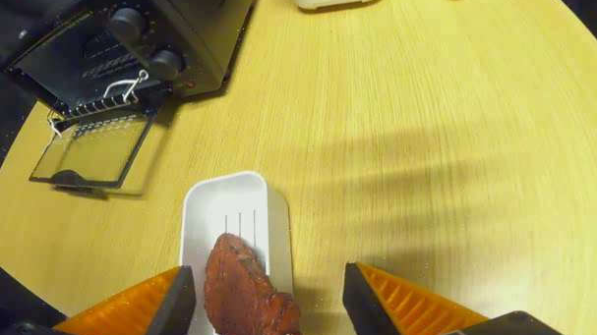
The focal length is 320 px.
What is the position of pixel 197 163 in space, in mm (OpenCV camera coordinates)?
(-105, -4, 325)

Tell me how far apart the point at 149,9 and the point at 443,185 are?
30.8 centimetres

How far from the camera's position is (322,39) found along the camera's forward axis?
1.176 feet

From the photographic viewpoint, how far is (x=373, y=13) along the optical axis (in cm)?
35.4

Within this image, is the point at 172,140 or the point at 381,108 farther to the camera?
the point at 172,140

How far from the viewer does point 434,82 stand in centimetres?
27.5

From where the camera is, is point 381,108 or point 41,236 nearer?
point 381,108

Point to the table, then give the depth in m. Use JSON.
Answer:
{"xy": [468, 148], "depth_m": 0.232}

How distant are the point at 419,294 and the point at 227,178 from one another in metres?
0.17

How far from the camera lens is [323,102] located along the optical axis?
308 mm

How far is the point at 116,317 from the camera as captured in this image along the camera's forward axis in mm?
90

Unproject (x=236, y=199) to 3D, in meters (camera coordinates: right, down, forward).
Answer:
(-0.050, 0.031, 0.259)

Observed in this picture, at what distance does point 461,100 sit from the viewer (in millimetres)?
255

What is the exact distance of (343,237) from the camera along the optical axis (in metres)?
0.23

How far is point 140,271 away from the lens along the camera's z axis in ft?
0.91

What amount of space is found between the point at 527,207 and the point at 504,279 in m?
0.06

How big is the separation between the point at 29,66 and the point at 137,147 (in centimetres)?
29.3

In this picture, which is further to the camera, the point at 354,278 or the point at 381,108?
the point at 381,108
